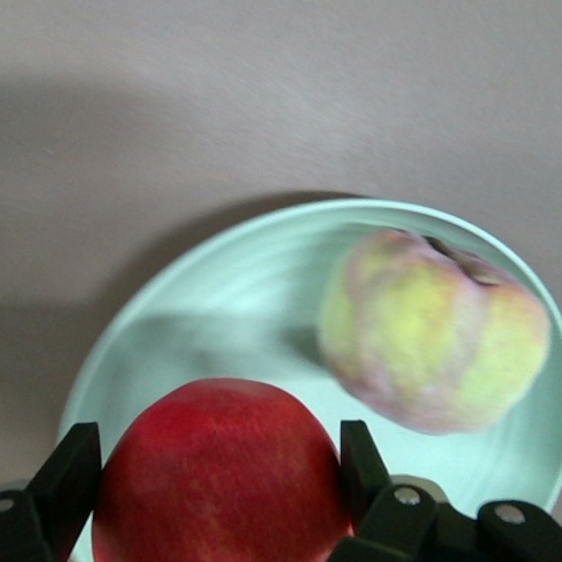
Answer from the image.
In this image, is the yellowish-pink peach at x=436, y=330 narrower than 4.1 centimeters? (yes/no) no
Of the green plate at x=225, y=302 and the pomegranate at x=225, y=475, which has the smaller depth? It's the pomegranate.
